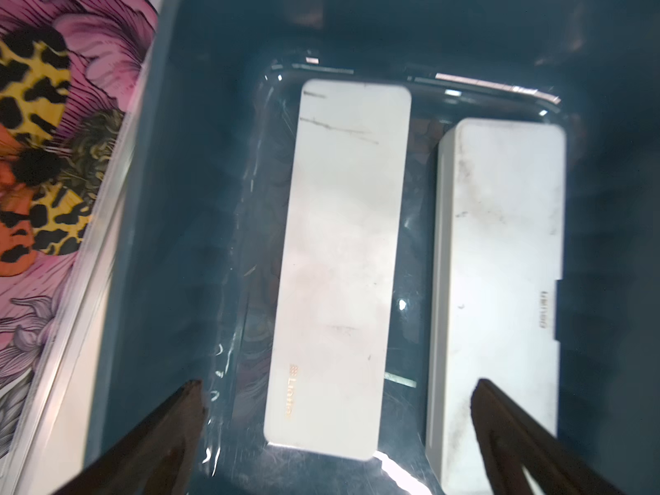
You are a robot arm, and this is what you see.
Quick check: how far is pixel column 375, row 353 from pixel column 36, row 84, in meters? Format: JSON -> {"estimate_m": 0.257}
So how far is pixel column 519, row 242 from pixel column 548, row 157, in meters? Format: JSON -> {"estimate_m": 0.047}
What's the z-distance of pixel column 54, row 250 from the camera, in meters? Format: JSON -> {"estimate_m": 0.227}
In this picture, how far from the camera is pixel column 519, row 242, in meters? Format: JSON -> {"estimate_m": 0.150}
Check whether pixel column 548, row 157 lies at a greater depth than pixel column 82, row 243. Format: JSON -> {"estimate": false}
